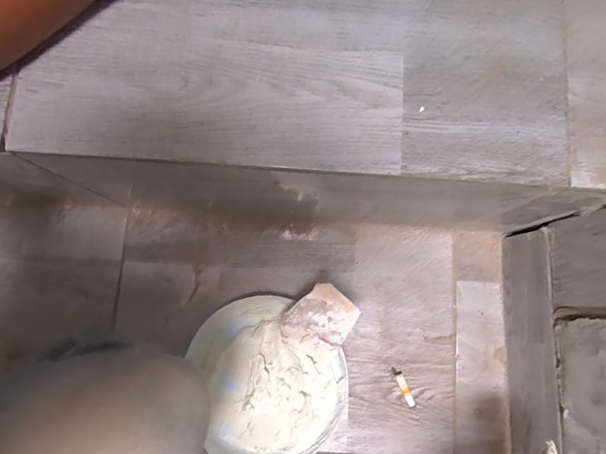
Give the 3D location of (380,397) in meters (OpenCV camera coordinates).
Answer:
(0.090, 0.197, 0.428)

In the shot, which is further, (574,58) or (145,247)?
(145,247)

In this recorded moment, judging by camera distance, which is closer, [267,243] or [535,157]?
[535,157]

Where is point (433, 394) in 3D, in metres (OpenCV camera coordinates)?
(0.151, 0.195, 0.430)

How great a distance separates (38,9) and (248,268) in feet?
0.986

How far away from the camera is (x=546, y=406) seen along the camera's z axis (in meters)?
0.370

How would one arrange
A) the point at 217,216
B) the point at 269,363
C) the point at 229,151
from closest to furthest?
1. the point at 229,151
2. the point at 269,363
3. the point at 217,216

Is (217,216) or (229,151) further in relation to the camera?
(217,216)

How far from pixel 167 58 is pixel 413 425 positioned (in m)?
0.445

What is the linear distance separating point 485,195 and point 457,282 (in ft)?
0.605

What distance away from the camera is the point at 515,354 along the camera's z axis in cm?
42.6

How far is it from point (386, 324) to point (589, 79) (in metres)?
0.303

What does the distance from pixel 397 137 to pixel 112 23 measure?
229 mm

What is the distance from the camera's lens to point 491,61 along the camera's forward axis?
279 millimetres

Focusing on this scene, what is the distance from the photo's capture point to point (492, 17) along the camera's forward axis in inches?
11.17

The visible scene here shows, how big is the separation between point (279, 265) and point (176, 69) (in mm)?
249

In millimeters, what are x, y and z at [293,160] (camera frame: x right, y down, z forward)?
(-7, -48, 265)

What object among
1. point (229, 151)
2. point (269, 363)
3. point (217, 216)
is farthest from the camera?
point (217, 216)

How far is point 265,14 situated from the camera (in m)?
0.280

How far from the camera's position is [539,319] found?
0.386 m

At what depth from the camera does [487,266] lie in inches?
18.00

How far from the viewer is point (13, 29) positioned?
9.95 inches

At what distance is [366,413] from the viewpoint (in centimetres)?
42.5
